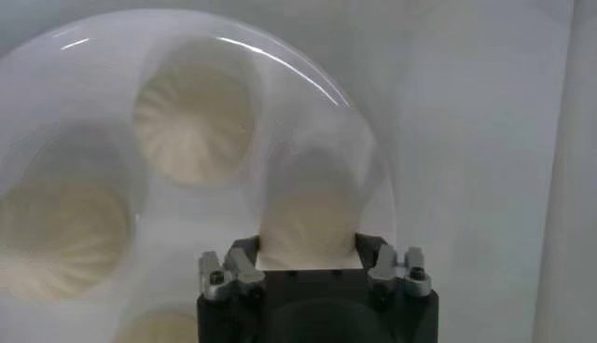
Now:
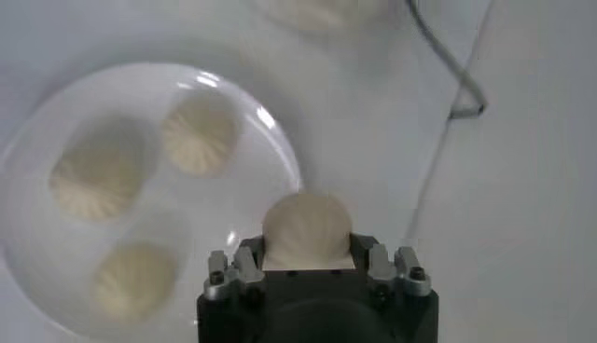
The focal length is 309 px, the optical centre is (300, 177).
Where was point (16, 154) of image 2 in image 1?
out of view
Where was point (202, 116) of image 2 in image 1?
[190, 85]
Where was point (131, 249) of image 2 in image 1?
[147, 322]
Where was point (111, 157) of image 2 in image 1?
[68, 192]
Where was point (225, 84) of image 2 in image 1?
[212, 22]
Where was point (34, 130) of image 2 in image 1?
out of view
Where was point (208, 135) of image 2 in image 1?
[206, 112]
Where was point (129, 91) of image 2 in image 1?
[64, 78]
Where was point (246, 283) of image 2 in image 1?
on the gripper
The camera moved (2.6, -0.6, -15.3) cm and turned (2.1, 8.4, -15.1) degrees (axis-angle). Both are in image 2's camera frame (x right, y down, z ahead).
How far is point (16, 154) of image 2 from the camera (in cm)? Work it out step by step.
In image 1: out of view, so can't triangulate
Depth ≈ 29.7 cm
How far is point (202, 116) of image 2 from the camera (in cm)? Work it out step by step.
In image 1: (190, 85)
Lens distortion: small
Corrected for the turn = (190, 85) rotated by (-2.1, -8.4, 15.1) degrees = (167, 59)
Shift in y = 59 - 116 = -57 px
Pixels from centre = 59 - 177 = -118 px
Depth = (focal length · move down - pixels from centre · move ahead) / shift = (309 · (-0.6) - (-118) · (-15.3)) / (-57) = (-185.4 - 1805.4) / (-57) = -1990.8 / (-57) = 34.9 cm
